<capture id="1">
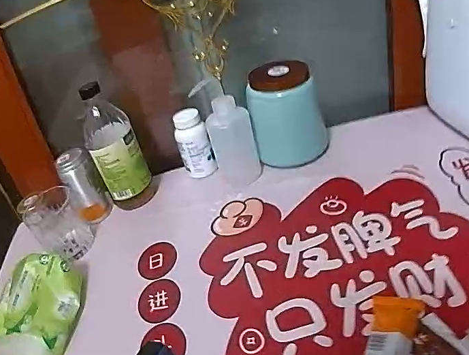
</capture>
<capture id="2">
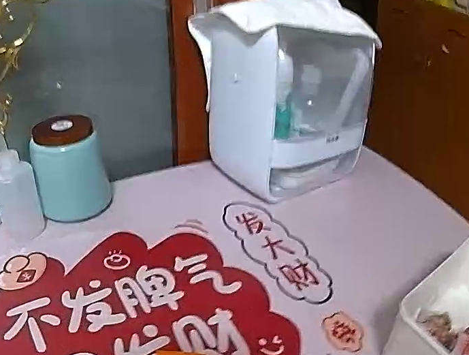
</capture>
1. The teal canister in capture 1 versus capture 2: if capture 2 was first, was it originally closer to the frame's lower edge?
Yes
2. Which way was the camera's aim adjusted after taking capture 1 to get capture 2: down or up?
Up
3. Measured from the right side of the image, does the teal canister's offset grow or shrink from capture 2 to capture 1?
Shrink
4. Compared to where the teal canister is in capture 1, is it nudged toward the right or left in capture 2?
Left
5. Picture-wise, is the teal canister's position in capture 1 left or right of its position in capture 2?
Right
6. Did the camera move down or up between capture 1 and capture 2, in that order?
Up
